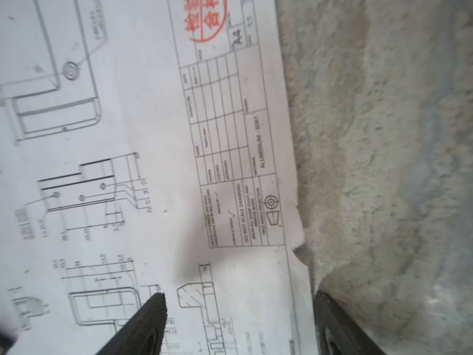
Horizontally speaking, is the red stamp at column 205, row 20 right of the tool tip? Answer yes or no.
No
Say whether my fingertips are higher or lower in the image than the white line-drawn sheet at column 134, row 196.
Lower
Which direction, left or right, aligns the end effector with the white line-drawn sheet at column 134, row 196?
Left
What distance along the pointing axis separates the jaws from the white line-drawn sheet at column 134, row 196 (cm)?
Approx. 2.9 centimeters
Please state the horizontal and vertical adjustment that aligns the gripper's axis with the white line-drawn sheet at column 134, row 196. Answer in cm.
Left by 5.3 centimeters, up by 3.8 centimeters
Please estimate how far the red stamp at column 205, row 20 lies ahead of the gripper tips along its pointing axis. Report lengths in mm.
Approx. 46 millimeters
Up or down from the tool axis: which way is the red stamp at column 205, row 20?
Up
